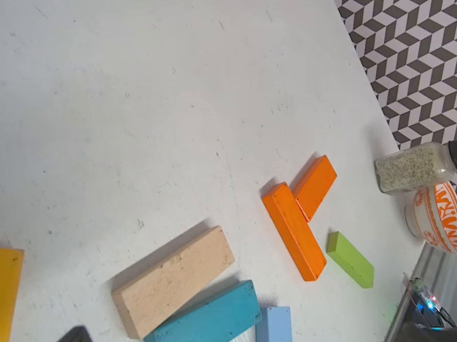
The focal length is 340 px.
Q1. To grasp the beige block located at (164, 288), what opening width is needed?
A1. Around 3.2 cm

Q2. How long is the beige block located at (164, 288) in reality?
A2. Around 9.2 cm

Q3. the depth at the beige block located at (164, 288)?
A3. Around 22.3 cm

